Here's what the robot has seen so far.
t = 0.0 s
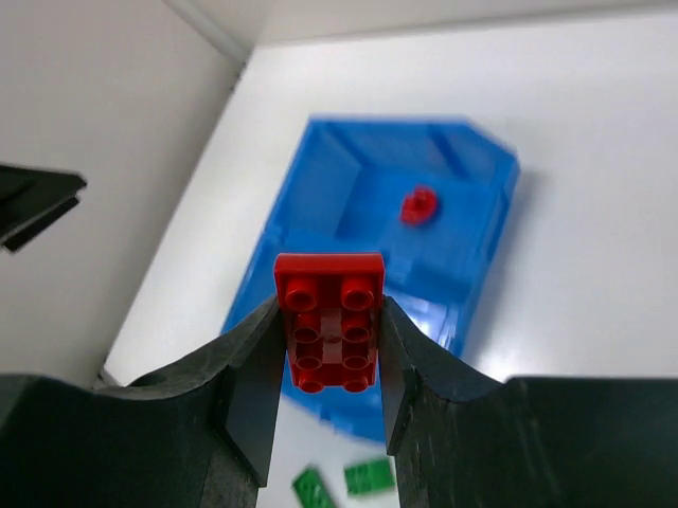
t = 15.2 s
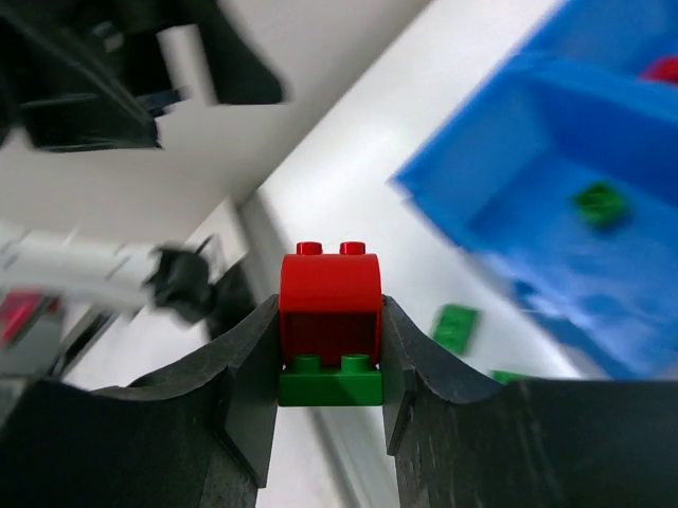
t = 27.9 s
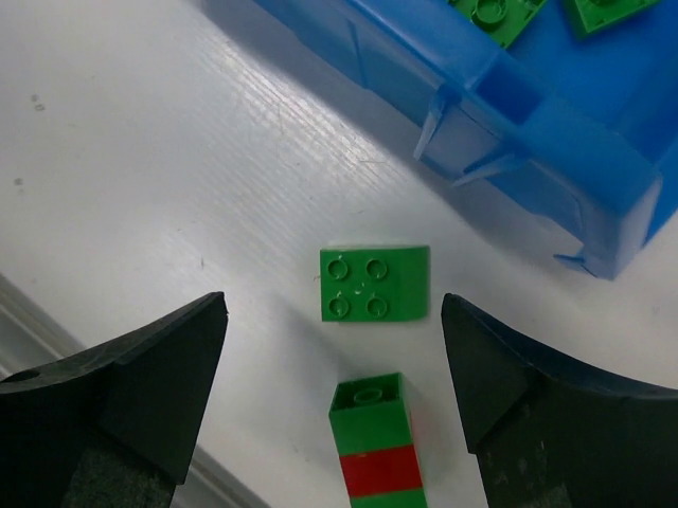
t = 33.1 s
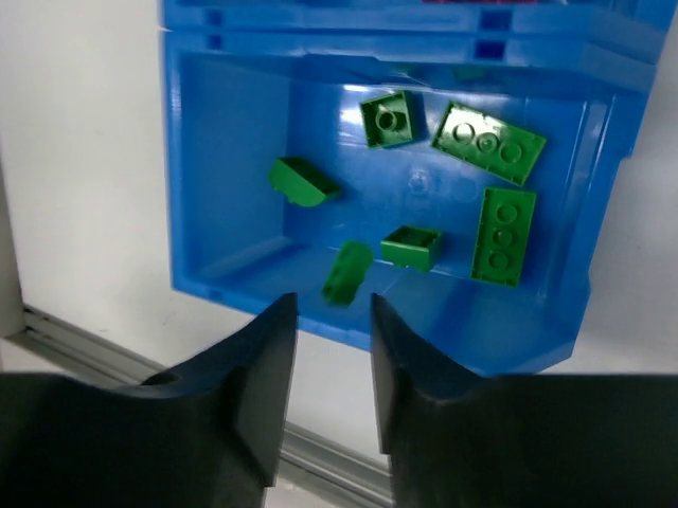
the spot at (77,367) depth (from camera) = 0.546 metres
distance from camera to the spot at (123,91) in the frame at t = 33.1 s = 0.388 metres
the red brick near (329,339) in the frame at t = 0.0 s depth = 0.140 metres
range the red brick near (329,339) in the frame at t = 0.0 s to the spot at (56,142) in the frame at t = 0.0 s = 0.755 metres
